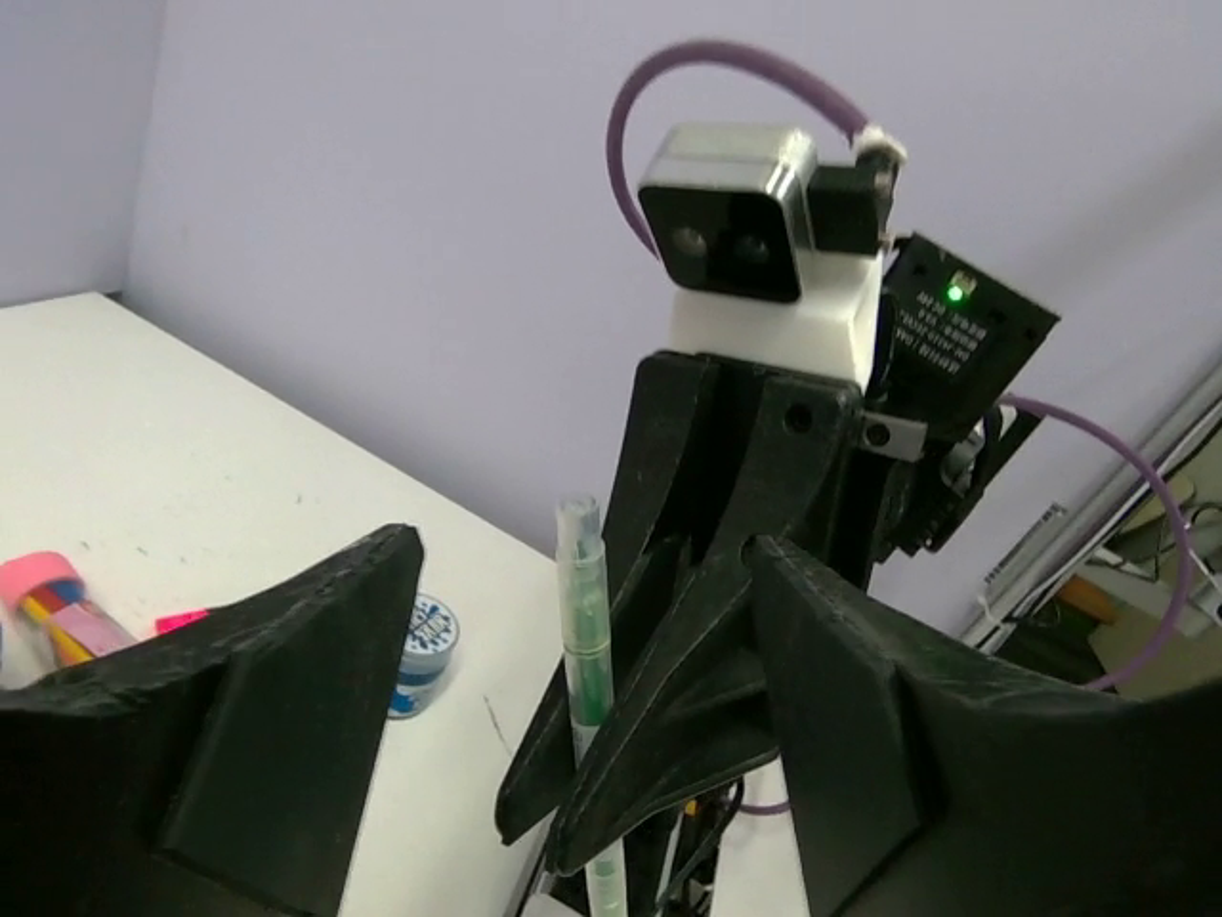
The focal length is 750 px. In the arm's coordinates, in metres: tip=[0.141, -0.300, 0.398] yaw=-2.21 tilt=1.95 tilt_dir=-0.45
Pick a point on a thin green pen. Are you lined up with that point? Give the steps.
Thin green pen: pixel (579, 526)
Where the gripper would land if it went straight down: (580, 549)
Gap right in the image ≈ -0.003 m
Gap up in the image ≈ -0.005 m, after correcting for the viewing angle (in raw pixels, the point is above the landing spot)
Image right, in the arm's axes = (cos(yaw), sin(yaw)) = (cos(-2.21), sin(-2.21)) = (-0.597, -0.803)
Image up, in the arm's axes = (-sin(yaw), cos(yaw)) = (0.803, -0.597)
Move = gap right * image right + gap up * image up = -0.003 * (-0.597, -0.803) + (-0.005) * (0.803, -0.597) = (-0.002, 0.005) m
New position = tip + move = (0.141, -0.300) + (-0.002, 0.005) = (0.139, -0.295) m
Length of the move = sqrt((-0.002)^2 + 0.005^2) = 0.005 m
Lined up (within 0.02 m)? 0.005 < 0.02, so yes
